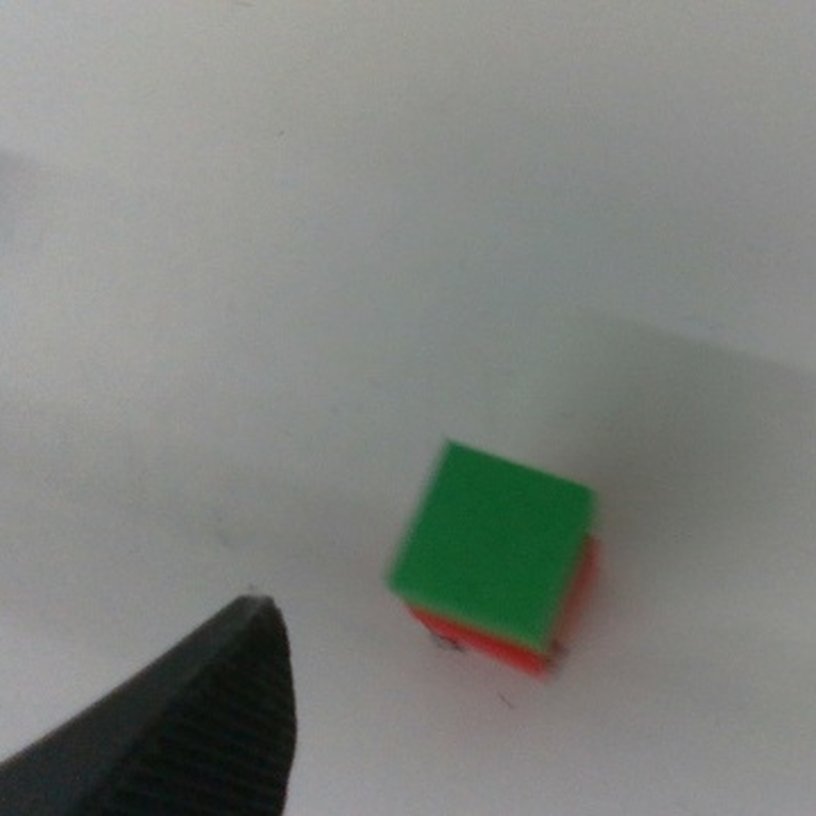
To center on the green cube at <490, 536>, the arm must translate left.
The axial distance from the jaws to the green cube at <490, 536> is 16.8cm.
